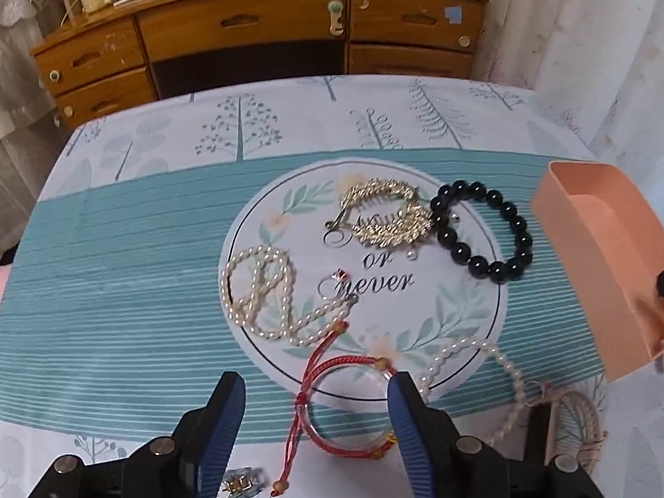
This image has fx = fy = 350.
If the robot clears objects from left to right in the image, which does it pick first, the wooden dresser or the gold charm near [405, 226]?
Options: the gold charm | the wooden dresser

the wooden dresser

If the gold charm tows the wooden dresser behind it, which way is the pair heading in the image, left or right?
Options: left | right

right

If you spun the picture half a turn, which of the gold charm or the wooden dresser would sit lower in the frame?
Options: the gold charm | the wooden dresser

the wooden dresser

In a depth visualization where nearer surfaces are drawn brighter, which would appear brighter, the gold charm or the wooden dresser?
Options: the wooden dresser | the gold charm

the gold charm

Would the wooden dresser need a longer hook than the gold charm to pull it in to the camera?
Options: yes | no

yes

